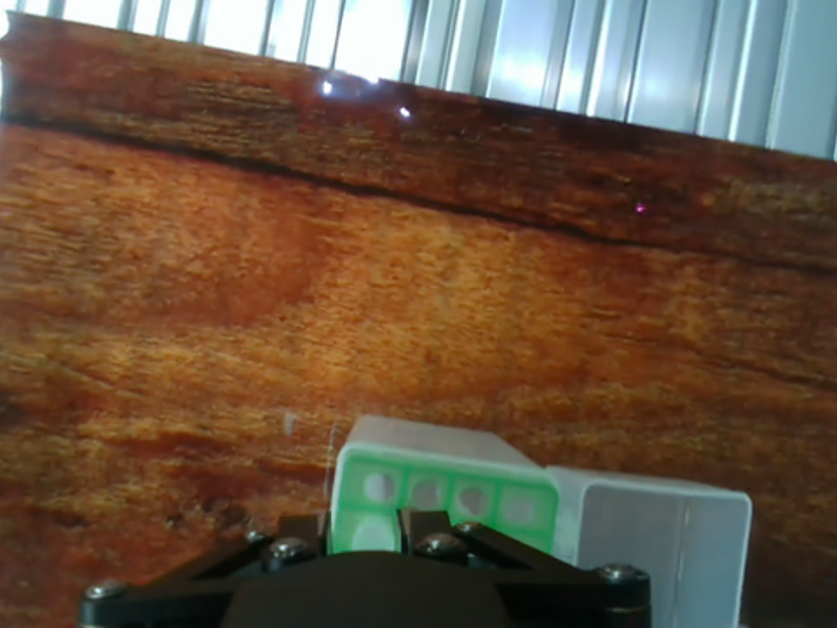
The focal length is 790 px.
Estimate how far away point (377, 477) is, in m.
0.30
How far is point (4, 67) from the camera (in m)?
0.44
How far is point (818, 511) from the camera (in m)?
0.43
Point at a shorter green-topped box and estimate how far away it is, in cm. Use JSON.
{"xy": [414, 464], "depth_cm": 30.3}
